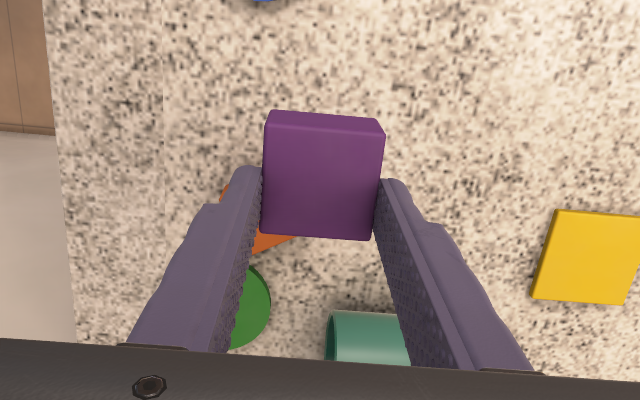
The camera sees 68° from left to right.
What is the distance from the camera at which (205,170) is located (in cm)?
35.8

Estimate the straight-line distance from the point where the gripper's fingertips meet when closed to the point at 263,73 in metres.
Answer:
0.16

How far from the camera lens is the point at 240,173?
7.48 inches

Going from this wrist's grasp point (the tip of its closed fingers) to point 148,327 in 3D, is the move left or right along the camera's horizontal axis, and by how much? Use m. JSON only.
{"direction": "left", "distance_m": 0.034}

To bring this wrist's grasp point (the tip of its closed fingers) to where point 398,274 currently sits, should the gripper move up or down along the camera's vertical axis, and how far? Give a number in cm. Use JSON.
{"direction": "down", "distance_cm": 2.5}

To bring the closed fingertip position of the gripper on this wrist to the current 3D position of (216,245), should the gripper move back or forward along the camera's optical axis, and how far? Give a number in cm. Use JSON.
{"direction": "back", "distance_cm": 7.7}

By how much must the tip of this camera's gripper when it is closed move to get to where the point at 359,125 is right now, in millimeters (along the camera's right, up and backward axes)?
(17, 31, 6)

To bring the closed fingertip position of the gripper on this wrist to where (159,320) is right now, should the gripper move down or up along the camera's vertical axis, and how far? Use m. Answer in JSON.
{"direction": "down", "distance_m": 0.026}

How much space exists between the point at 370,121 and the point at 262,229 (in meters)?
0.07

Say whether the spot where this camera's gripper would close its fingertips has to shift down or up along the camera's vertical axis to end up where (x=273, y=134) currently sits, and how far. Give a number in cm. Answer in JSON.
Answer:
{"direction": "up", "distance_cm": 2.5}

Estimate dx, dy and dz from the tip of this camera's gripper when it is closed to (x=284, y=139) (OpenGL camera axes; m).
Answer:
(-0.014, 0.024, 0.015)

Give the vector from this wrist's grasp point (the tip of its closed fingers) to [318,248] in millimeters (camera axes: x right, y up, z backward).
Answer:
(-1, -40, -176)

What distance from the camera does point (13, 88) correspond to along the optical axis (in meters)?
1.23

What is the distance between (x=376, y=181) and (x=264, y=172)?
0.155 ft

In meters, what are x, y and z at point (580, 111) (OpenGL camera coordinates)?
(0.189, 0.064, -0.347)

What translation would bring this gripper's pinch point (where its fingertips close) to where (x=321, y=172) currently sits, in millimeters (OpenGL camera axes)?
(1, 11, 9)

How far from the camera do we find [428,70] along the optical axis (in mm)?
334

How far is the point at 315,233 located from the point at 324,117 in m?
0.05

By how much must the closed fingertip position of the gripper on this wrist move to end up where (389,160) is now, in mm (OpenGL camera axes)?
(53, 29, -150)

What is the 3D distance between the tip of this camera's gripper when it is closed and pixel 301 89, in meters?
0.15
